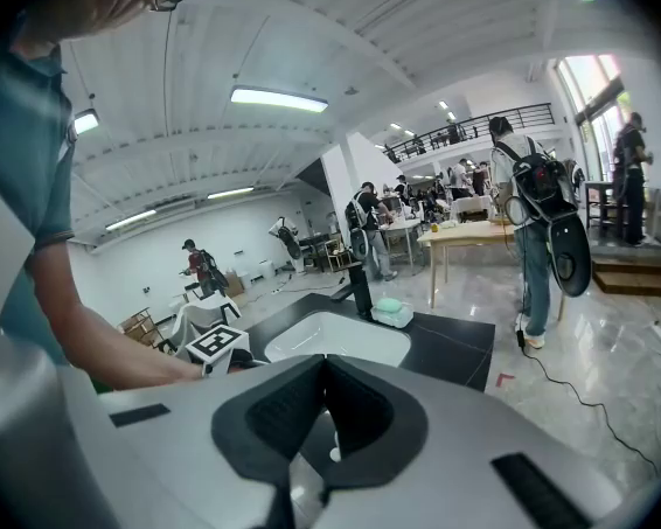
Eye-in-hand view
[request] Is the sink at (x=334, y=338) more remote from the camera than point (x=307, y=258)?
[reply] nope
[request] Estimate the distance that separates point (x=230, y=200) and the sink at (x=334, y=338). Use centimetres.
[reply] It's about 514.3cm.
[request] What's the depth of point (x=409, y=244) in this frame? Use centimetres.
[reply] I'd estimate 244.3cm.
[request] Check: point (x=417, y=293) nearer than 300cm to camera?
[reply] yep
